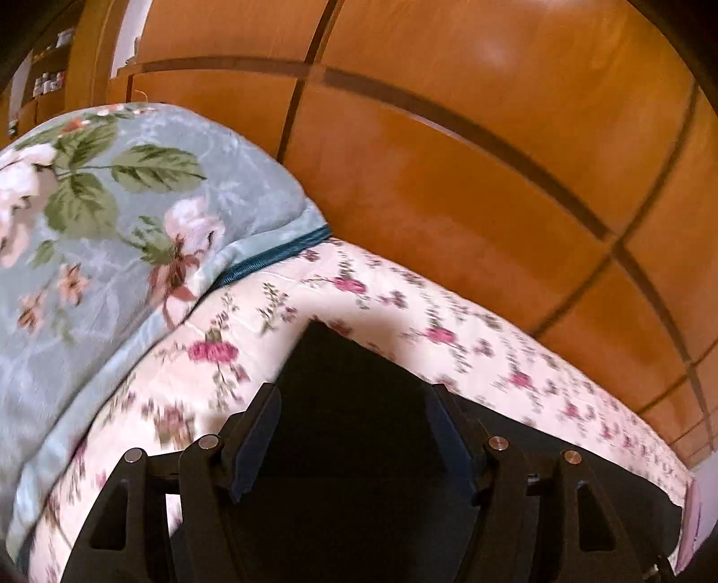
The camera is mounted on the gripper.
If you stretched a string from the spot at x=562, y=270 straight to the spot at x=234, y=437, how long would it be?
roughly 0.333m

Length of the straight line joining the spot at x=317, y=155 and the spot at x=211, y=454?
roughly 0.292m

Please give distance of the spot at x=341, y=350 from the spot at x=197, y=192.
roughly 0.159m

Is the spot at x=234, y=437 set back farther from the camera than the spot at x=197, y=192? Reply YES or NO.
NO

Please report the distance between the lens and the spot at x=211, y=454.
roughly 0.064m

How far is the spot at x=282, y=538 from me, looking through this camera?
roughly 0.094m

Which sits further from the lens, the spot at x=341, y=350 or the spot at x=317, y=155?
the spot at x=317, y=155

Please tell me the depth of the spot at x=562, y=270 as seen from the camera.
roughly 0.243m

